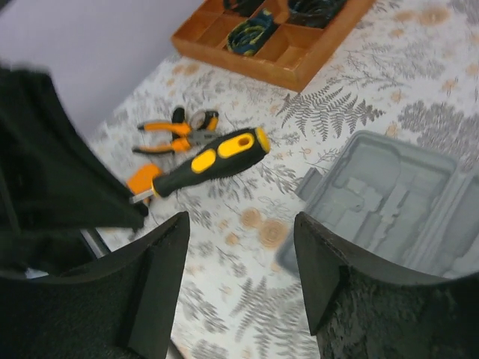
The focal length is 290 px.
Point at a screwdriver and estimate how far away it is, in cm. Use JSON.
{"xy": [238, 149], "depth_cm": 17.5}
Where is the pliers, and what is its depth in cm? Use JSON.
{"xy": [187, 136], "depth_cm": 49.5}
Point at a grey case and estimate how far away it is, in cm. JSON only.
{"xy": [398, 198], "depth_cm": 32.5}
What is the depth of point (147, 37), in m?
0.68
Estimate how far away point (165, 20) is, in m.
0.69
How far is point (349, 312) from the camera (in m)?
0.07
